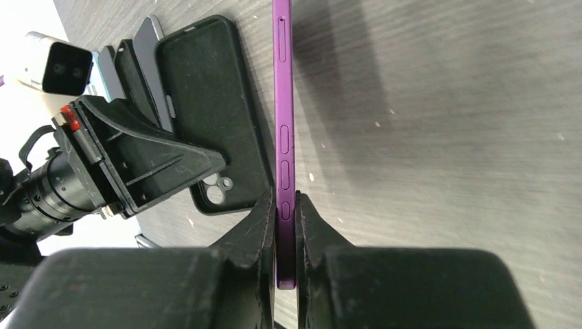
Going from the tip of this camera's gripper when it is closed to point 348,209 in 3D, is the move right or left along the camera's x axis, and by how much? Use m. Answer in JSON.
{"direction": "right", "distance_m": 0.042}

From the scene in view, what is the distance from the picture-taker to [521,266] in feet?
0.458

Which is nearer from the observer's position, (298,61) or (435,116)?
(435,116)

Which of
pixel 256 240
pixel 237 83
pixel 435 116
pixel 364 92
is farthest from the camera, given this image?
pixel 237 83

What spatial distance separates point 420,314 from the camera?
0.097 feet

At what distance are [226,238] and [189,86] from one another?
19.9 cm

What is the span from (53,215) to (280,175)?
0.791 feet

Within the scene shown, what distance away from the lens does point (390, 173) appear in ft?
0.567

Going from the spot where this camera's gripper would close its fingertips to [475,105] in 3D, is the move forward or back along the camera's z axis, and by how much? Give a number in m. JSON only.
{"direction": "back", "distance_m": 0.018}

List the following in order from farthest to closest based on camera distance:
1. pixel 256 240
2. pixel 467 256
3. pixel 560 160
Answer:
pixel 560 160, pixel 256 240, pixel 467 256

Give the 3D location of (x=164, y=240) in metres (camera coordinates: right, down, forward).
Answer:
(-0.248, 0.146, 0.571)

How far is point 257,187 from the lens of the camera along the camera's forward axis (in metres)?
0.244

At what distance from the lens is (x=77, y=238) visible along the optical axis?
67.1 cm

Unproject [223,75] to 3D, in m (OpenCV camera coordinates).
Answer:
(-0.054, -0.070, 0.231)

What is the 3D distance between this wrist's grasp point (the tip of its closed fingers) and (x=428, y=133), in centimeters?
7.9

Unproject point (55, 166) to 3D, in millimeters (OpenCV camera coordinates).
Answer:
(-194, 1, 241)

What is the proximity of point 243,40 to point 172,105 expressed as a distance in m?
0.093

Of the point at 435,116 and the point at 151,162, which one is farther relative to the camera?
the point at 151,162

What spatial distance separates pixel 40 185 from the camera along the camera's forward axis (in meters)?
0.242

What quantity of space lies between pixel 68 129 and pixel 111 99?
294 mm

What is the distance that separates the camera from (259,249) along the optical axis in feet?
0.255

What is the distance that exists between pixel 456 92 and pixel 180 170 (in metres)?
0.195

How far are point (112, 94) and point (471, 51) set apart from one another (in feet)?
1.638

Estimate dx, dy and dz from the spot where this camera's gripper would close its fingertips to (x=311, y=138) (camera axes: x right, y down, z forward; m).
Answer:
(0.017, -0.036, 0.058)

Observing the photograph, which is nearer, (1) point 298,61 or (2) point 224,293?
(2) point 224,293

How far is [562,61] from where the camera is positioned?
10.8cm

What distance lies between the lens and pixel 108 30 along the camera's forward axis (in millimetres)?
415
